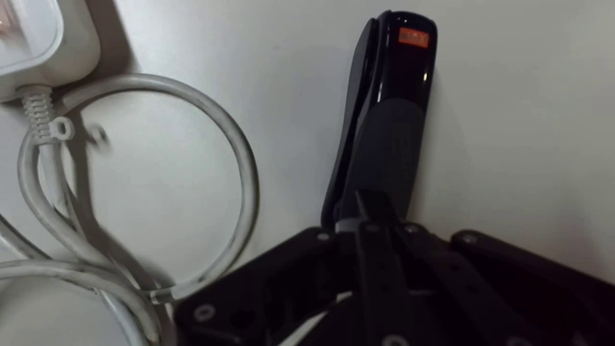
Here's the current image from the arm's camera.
Q: Distance of pixel (32,314) from the lens?
A: It's about 20.8 cm away.
Q: Estimate depth: pixel (135,254).
A: 21.2 cm, roughly.
Q: Compare the depth of pixel (81,52) and pixel (92,194); which is closer to the camera?
A: Pixel (81,52), I think.
Q: For this image, determine the depth of pixel (334,188).
A: Roughly 19.9 cm from the viewpoint.
Q: Say the depth of pixel (145,108).
A: Somewhere near 20.6 cm.
Q: Say how far pixel (32,257) is from pixel (81,52).
A: My estimate is 11.9 cm.
Q: From the camera, how far is pixel (32,257)?
A: That's 20.0 cm.
Q: how far is pixel (145,108) from pixel (92,194) in real life
A: It's about 5.9 cm.
